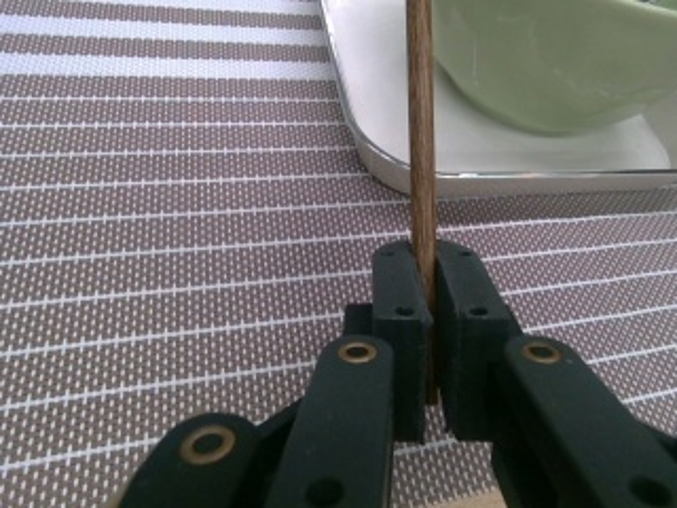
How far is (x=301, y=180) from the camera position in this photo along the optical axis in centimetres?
15.6

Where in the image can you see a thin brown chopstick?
(419, 128)

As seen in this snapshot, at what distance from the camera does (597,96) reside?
0.474 feet

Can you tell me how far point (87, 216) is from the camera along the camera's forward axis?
13.9 cm

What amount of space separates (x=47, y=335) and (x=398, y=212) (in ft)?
0.342

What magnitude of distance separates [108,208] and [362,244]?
0.076m

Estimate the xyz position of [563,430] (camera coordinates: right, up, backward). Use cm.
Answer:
(2.8, -2.2, -5.4)

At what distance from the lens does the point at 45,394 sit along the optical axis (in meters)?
0.112

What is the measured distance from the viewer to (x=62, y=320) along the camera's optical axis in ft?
0.399

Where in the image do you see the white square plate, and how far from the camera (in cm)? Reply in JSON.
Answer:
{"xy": [559, 159], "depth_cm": 17.5}

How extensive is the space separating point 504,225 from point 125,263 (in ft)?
0.393

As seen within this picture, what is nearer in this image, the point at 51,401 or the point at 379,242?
the point at 51,401

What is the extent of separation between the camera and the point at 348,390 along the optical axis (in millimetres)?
64

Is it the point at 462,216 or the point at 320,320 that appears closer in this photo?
the point at 320,320

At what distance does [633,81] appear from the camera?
0.136 metres

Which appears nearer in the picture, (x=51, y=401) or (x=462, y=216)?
(x=51, y=401)

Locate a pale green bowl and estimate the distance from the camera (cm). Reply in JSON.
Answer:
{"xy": [582, 53], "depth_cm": 12.8}

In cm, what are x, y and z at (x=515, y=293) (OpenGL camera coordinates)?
(5.6, -1.2, -14.2)

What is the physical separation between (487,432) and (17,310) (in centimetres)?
11.6

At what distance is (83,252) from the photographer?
132mm
